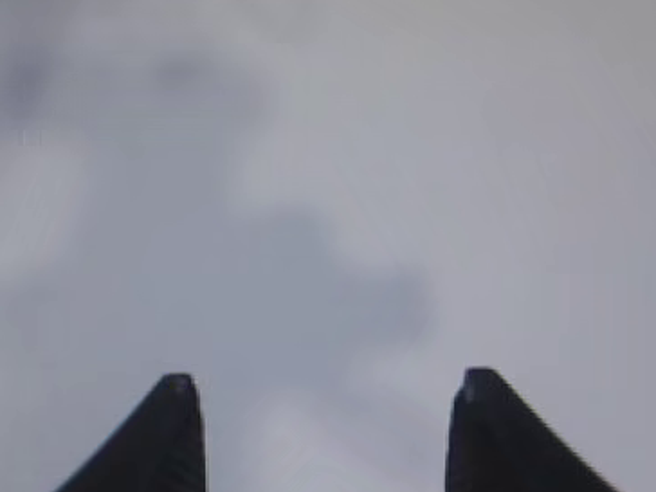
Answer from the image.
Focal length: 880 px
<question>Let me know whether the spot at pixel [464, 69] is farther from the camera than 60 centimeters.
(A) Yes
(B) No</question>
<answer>B</answer>
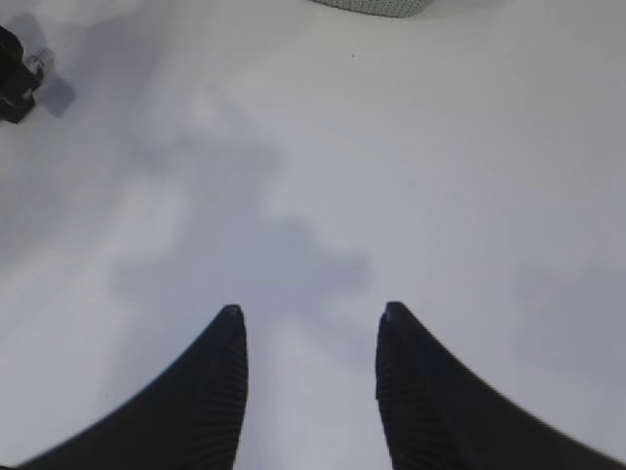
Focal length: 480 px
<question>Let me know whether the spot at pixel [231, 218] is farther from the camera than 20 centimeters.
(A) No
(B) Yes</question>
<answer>B</answer>
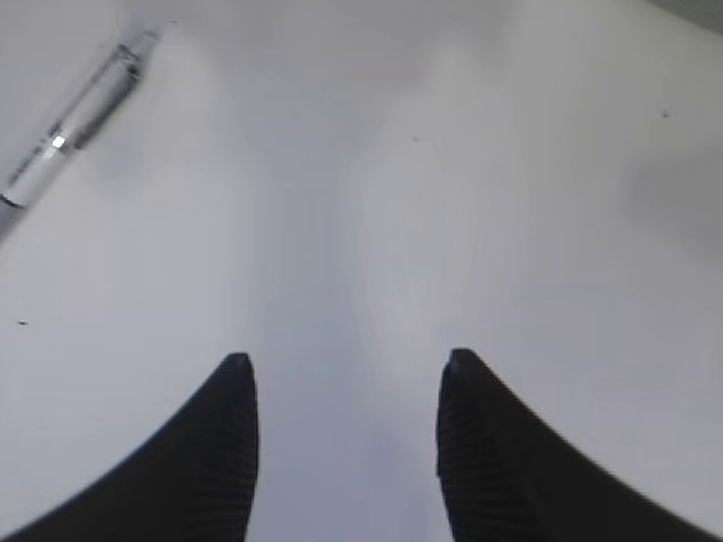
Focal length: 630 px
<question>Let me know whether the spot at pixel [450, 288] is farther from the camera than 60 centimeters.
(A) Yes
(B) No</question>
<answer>B</answer>
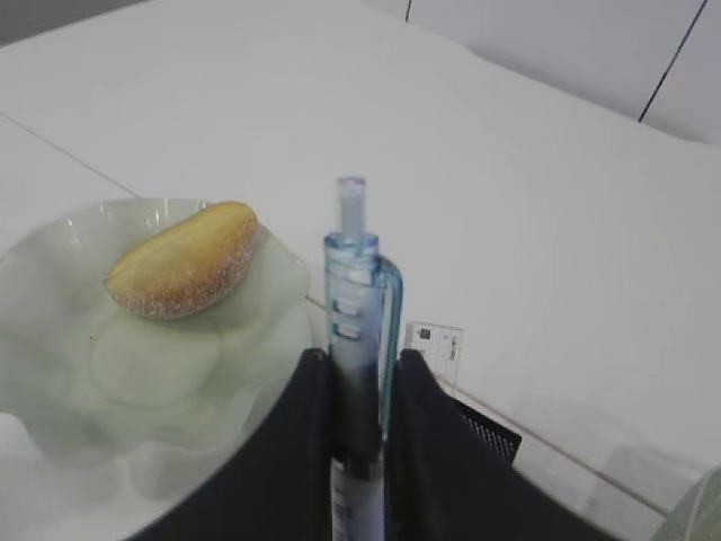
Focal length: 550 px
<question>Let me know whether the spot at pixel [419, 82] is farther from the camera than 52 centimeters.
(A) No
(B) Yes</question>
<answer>B</answer>
